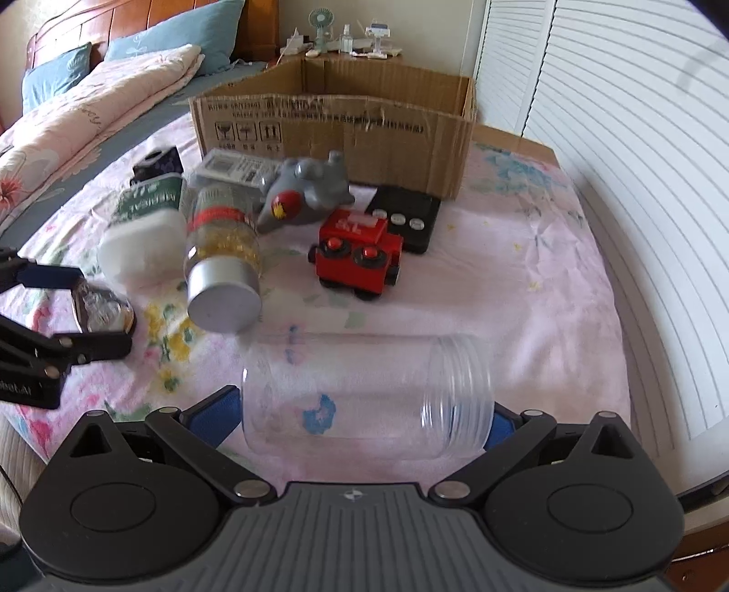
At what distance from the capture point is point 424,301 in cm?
20.2

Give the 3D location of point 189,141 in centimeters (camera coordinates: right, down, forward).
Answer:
(-20.7, -21.9, 35.7)

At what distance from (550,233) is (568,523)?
267mm

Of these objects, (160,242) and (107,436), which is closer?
(107,436)

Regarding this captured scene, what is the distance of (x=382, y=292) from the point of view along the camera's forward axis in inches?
8.10

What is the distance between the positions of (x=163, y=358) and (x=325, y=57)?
1.28m

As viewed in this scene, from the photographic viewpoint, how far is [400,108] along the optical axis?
0.22 metres

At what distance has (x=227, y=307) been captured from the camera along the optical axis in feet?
0.54

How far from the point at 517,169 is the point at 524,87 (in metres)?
0.61

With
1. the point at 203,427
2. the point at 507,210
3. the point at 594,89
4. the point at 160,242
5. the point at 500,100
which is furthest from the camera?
the point at 500,100

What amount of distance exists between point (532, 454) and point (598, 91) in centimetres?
60.0

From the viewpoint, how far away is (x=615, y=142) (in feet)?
1.10

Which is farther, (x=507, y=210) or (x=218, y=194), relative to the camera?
(x=507, y=210)

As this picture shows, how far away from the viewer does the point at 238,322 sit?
0.576ft

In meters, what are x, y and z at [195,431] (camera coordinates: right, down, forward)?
(-0.047, 0.036, 0.090)

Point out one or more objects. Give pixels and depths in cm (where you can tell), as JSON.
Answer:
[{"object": "grey toy", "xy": [310, 191], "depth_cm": 18.5}, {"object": "clear plastic jar", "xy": [365, 394]}, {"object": "red toy truck", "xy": [358, 251], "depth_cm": 18.8}]

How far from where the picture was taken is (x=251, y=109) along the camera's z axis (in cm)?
24.3

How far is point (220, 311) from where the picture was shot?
0.17 meters
